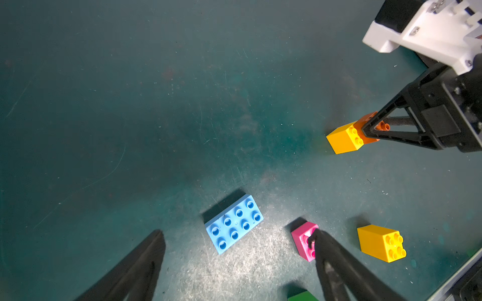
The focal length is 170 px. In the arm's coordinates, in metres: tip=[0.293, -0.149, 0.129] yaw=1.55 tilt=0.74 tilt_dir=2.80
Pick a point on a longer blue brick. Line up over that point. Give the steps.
Longer blue brick: at (234, 224)
Spot straight below the gripper: (212, 213)
Offset right in the image ≈ 0.022 m
Offset up in the image ≈ -0.010 m
Image right, in the arm's axes = (cos(yaw), sin(yaw)) = (cos(1.55), sin(1.55)) = (0.021, 1.000)
Image up, in the arm's axes = (-sin(yaw), cos(yaw)) = (-1.000, 0.021)
Move = offset right × image right + offset up × image up = 0.022 × (0.021, 1.000) + (-0.010) × (-1.000, 0.021) = (0.010, 0.022) m
New position = tip + move = (0.293, -0.149) + (0.010, 0.022) = (0.303, -0.127) m
Distance to move = √(0.010² + 0.022²) = 0.024 m
Lined up already (within 0.02 m)? 0.024 ≥ 0.02, so no
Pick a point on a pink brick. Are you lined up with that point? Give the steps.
Pink brick: at (302, 239)
Spot straight below the gripper: (212, 213)
Offset right in the image ≈ 0.113 m
Offset up in the image ≈ -0.032 m
Image right, in the arm's axes = (cos(yaw), sin(yaw)) = (cos(1.55), sin(1.55)) = (0.021, 1.000)
Image up, in the arm's axes = (-sin(yaw), cos(yaw)) = (-1.000, 0.021)
Move = offset right × image right + offset up × image up = 0.113 × (0.021, 1.000) + (-0.032) × (-1.000, 0.021) = (0.034, 0.112) m
New position = tip + move = (0.293, -0.149) + (0.034, 0.112) = (0.327, -0.037) m
Distance to move = √(0.034² + 0.112²) = 0.117 m
Lined up (within 0.02 m)? 0.117 ≥ 0.02, so no
